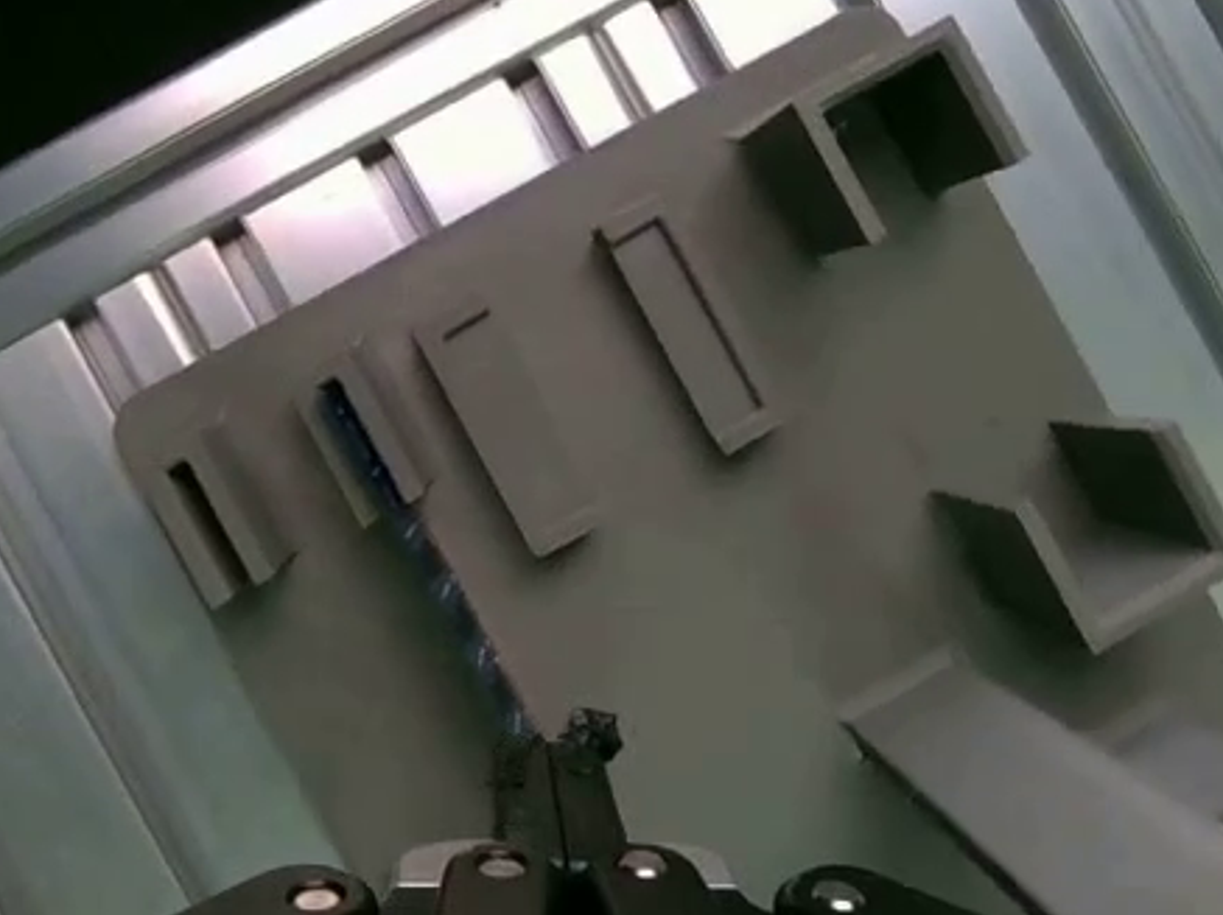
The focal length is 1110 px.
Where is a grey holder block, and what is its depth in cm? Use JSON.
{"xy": [1123, 535], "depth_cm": 24.5}
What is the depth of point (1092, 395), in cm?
25.9
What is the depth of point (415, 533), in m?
0.241
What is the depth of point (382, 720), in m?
0.255
